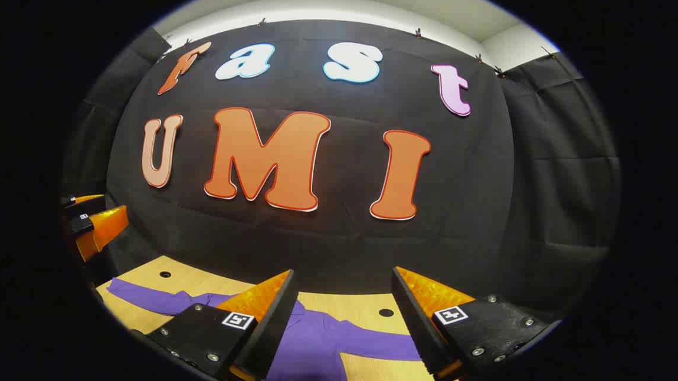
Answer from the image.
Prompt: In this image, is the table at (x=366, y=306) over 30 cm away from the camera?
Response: Yes.

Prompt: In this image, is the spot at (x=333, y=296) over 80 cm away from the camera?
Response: No.

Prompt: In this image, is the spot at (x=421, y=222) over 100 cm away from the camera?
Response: No.

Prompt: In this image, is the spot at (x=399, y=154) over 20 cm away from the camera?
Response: Yes.

